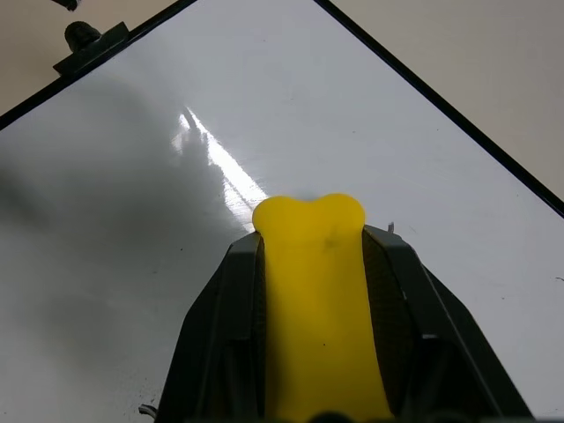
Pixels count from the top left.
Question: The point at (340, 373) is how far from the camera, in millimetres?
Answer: around 82 mm

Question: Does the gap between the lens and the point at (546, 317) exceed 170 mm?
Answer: nope

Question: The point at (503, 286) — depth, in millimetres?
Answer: around 112 mm

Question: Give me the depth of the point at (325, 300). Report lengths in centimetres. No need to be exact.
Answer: around 9 cm

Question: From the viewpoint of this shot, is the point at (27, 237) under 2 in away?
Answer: nope

